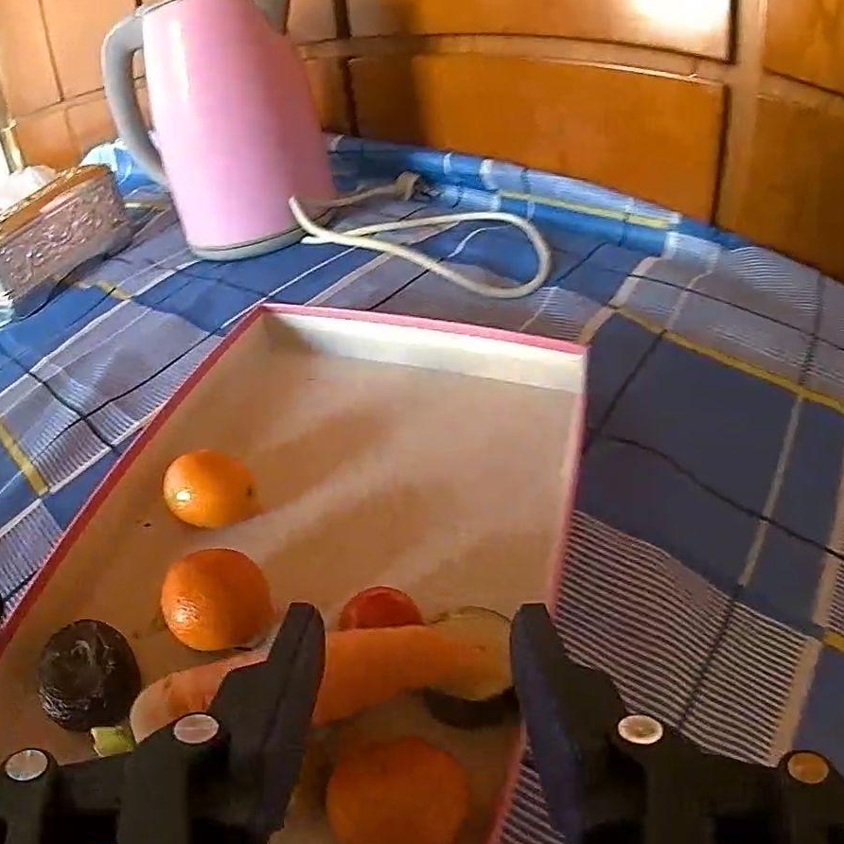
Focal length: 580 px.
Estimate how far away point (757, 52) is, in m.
0.290
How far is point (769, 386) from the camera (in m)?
0.292
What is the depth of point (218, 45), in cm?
33.4
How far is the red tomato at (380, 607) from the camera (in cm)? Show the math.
True size ≈ 2.5 cm
Endpoints: (341, 610), (416, 605)
Size in pixels = √((416 − 341)² + (610 − 605)²) = 75 px
Distance from the camera = focal length × true size ÷ size in pixels = 580 × 2.5 ÷ 75 = 19.3 cm
